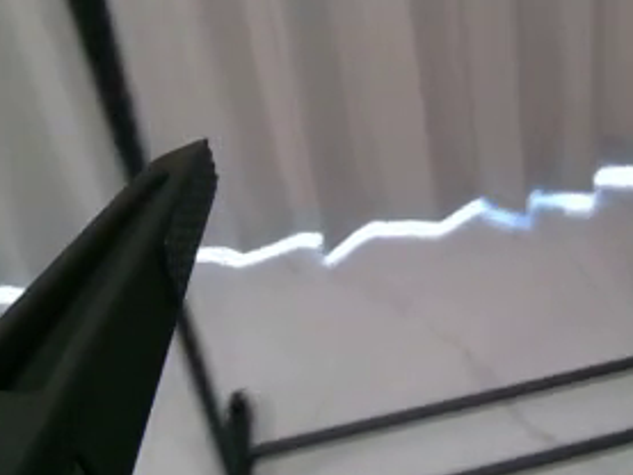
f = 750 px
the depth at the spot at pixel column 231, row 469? 1.02 m.
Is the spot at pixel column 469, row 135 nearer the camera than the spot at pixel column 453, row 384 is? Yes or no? no
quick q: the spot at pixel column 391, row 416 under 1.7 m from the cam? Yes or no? yes
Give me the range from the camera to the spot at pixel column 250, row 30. The spot at pixel column 250, row 30 sits about 1.34 m away.
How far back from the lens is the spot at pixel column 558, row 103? The camera is 1.47 m from the spot at pixel column 558, row 103.
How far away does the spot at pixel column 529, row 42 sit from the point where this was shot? I'd estimate 1.39 m.
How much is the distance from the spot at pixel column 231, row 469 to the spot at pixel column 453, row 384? Approximately 0.38 m.
